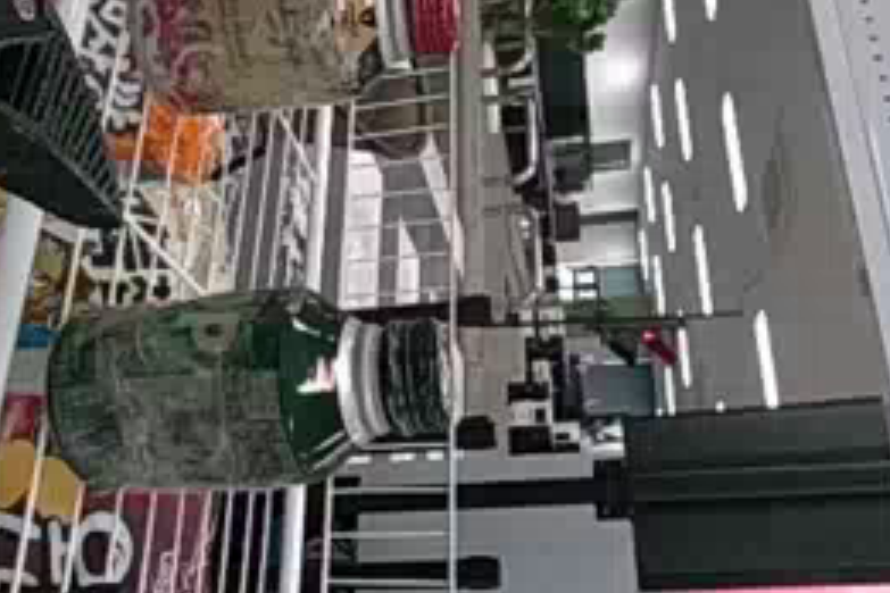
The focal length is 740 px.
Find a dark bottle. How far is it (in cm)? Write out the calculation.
Pixel: (223, 390)
Endpoints: (49, 392), (454, 384)
Size in pixels = √((454 − 49)² + (392 − 384)²) = 405 px
Real size ≈ 13.3 cm
Distance = focal length × real size / size in pixels = 740 × 13.3 / 405 = 24.3 cm
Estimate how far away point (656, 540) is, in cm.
134.1
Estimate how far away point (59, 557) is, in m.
0.425
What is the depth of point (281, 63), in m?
0.301
